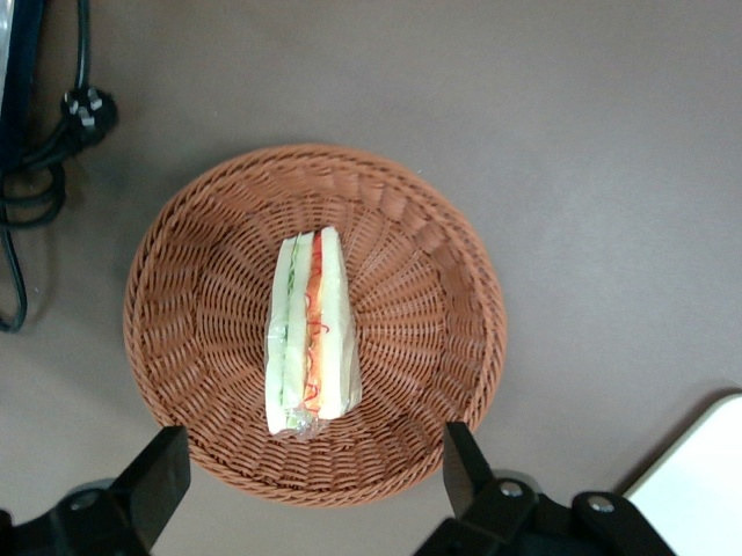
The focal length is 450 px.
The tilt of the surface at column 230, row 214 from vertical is 31 deg.
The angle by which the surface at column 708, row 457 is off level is 2 deg.
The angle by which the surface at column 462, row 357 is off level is 63 deg.
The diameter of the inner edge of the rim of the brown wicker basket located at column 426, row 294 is 0.271 metres.
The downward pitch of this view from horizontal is 77 deg.
